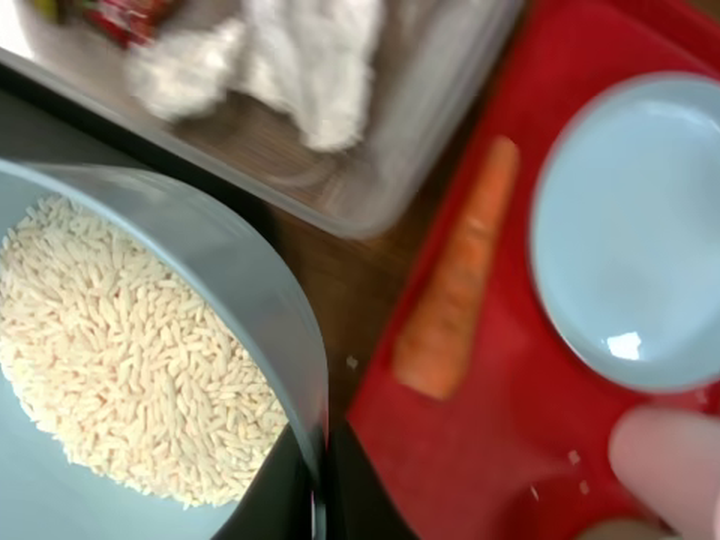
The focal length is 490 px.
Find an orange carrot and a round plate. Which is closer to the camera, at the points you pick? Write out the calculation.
Orange carrot: at (434, 345), depth ≈ 24.9 cm
Round plate: at (668, 231), depth ≈ 30.3 cm
Comparison: 24.9 < 30.3
Closer: orange carrot
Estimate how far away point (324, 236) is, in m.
0.27
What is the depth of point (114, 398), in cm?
12.7
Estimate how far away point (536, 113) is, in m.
0.29
